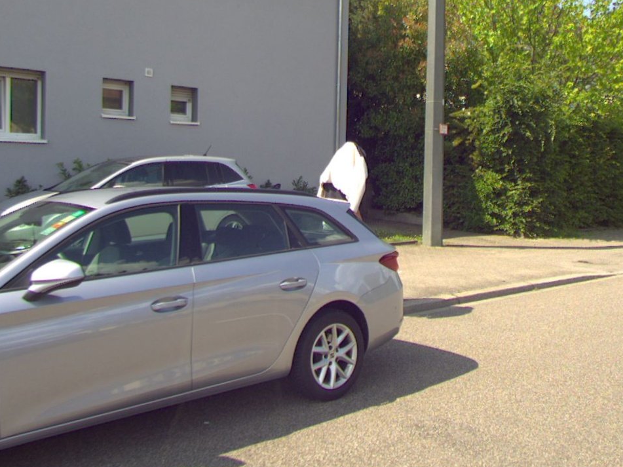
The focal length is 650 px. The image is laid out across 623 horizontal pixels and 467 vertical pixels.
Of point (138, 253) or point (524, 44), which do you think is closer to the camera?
point (138, 253)

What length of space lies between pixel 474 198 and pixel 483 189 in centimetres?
35

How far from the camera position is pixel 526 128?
1566 cm

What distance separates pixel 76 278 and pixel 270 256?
1627 millimetres

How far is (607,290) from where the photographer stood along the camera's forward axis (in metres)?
9.27

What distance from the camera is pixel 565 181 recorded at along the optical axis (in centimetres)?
1712

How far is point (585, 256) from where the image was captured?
1307cm

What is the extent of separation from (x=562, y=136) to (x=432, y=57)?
5.16 metres

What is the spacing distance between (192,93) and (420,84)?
602cm

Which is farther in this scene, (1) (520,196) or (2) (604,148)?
(2) (604,148)

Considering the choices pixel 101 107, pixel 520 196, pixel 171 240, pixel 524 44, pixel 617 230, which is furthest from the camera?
pixel 524 44

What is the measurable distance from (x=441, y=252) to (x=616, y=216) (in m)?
9.19

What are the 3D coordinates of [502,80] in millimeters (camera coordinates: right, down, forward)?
(4670, -3599, 15662)

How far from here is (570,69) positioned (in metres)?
17.3

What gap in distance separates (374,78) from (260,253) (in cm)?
1502

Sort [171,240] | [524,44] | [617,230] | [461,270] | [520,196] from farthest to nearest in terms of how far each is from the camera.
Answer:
[524,44], [617,230], [520,196], [461,270], [171,240]

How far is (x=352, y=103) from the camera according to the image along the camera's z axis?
20.1 meters

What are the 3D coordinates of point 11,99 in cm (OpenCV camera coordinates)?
(-553, -239, 1189)

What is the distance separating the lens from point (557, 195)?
1674 centimetres

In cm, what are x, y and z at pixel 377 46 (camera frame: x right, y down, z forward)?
(176, -477, 1691)

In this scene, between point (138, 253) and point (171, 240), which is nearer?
point (138, 253)

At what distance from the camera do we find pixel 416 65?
1671cm

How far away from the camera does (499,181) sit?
54.0ft
